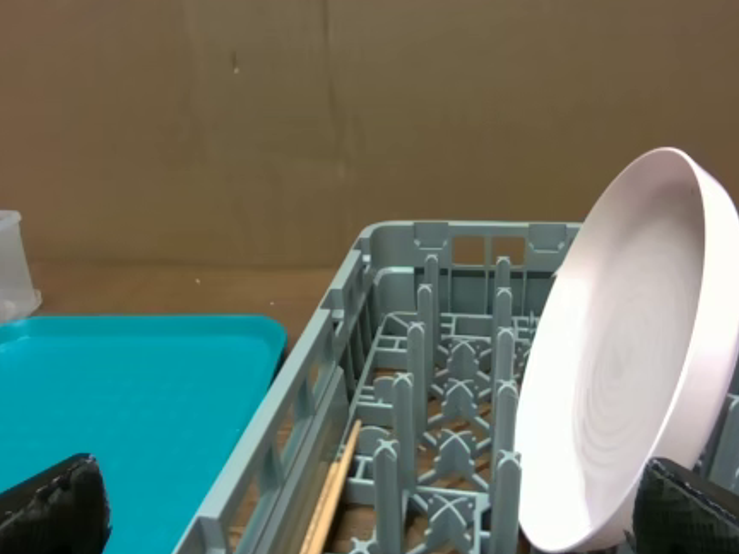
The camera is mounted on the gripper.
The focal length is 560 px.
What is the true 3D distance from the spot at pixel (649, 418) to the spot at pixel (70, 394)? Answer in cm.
42.0

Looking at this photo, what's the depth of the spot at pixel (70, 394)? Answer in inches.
17.5

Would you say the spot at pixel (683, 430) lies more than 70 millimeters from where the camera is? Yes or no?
yes

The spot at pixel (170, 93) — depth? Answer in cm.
60.1

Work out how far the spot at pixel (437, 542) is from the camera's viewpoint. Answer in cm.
28.5

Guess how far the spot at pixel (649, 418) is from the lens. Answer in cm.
22.0

